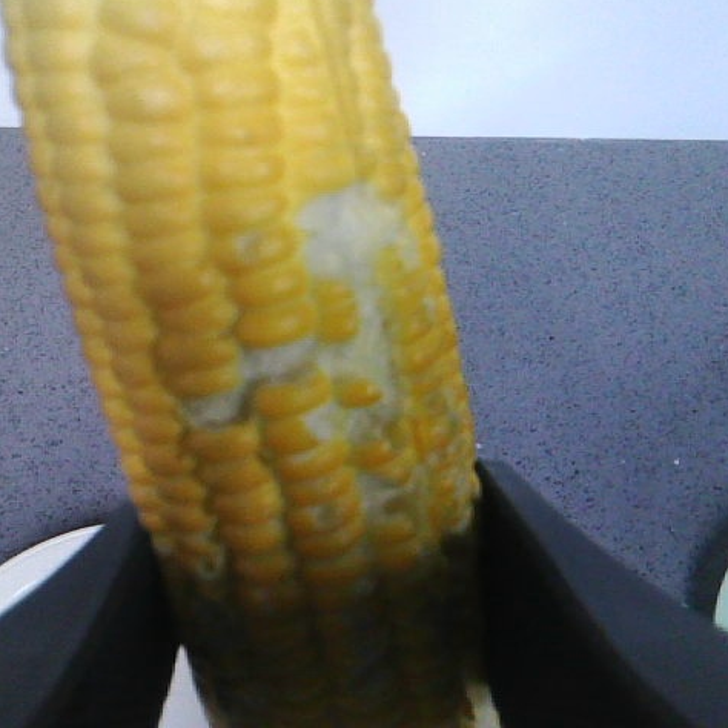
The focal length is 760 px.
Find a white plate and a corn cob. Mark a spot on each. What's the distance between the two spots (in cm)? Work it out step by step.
White plate: pixel (26, 570), depth: about 36.8 cm
Corn cob: pixel (231, 194), depth: about 7.5 cm
Offset across the image: about 18.6 cm
Depth offset = 36.8 - 7.5 = 29.3 cm
Distance = sqrt(offset across the image^2 + depth offset^2) = sqrt(18.6^2 + 29.3^2) = 34.7 cm
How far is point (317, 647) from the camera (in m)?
0.09
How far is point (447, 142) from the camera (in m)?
0.58
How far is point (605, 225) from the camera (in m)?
0.54
